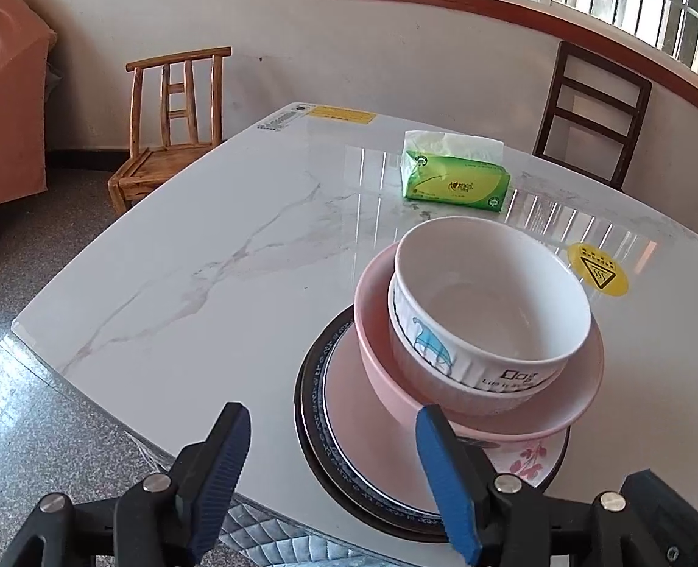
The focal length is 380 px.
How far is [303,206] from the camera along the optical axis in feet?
1.455

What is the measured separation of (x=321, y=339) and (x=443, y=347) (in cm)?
12.2

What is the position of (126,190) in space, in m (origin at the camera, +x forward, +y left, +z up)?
(1.058, 0.731, 0.324)

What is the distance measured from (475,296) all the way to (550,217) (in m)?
0.345

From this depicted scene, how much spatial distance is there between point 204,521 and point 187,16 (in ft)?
5.369

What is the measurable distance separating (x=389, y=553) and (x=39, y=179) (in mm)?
2155

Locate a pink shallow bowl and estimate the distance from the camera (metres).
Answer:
(387, 383), 0.164 metres

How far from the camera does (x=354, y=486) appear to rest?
0.622 ft

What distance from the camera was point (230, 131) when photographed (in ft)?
4.649

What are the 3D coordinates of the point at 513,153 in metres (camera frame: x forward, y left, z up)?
(0.637, -0.315, 0.253)

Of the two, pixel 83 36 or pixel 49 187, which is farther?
pixel 49 187

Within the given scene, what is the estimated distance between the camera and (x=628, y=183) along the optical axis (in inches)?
40.31

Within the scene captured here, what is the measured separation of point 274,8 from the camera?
1.035 meters

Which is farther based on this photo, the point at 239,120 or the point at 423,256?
the point at 239,120

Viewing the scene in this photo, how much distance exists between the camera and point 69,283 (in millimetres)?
331

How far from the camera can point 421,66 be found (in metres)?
1.056

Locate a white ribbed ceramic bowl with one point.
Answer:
(491,316)

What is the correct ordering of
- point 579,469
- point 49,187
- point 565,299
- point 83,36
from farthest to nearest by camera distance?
point 49,187 > point 83,36 > point 579,469 > point 565,299

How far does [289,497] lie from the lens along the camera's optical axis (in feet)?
0.686

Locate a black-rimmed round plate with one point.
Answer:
(320,468)
